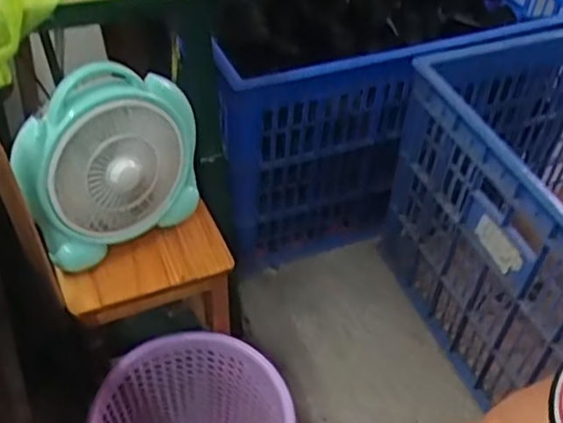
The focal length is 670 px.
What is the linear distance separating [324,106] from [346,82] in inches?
2.58

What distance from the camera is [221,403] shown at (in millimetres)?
1088

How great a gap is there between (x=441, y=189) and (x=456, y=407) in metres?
0.392

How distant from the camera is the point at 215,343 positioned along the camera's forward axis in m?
0.988

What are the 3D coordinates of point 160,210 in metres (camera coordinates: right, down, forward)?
(-0.164, -0.001, 0.908)

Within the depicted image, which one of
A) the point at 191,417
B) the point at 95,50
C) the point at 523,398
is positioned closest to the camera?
the point at 523,398

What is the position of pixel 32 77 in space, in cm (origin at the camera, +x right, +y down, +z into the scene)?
(-48.4, -26.0, 130.4)

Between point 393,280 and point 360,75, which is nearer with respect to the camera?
point 360,75

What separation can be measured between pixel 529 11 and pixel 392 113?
1.522ft

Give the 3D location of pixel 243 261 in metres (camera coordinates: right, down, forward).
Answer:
(-0.078, 0.103, 1.382)

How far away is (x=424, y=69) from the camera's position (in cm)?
114.3

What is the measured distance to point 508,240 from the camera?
1073 millimetres

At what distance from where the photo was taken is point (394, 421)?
1199 mm

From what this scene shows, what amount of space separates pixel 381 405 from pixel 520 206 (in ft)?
1.514

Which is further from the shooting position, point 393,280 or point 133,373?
point 393,280

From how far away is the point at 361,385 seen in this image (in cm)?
125.0

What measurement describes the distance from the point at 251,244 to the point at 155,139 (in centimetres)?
58.8

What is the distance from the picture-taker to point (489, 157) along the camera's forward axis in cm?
101.7

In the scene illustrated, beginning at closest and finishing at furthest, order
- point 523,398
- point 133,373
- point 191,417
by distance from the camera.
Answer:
1. point 523,398
2. point 133,373
3. point 191,417

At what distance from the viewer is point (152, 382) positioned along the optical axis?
1.024 m

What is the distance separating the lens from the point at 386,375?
1.261 meters

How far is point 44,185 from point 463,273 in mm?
791

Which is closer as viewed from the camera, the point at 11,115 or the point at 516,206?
the point at 516,206
